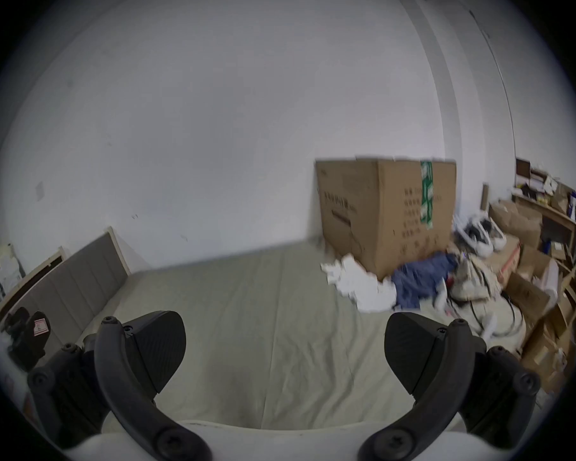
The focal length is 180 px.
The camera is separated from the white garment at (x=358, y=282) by 66 cm.
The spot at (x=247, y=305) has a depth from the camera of 68 cm.
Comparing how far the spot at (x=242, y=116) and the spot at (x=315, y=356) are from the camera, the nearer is the spot at (x=315, y=356).
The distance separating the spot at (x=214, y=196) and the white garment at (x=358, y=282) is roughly 91 cm.
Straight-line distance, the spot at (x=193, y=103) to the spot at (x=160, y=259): 106 cm.
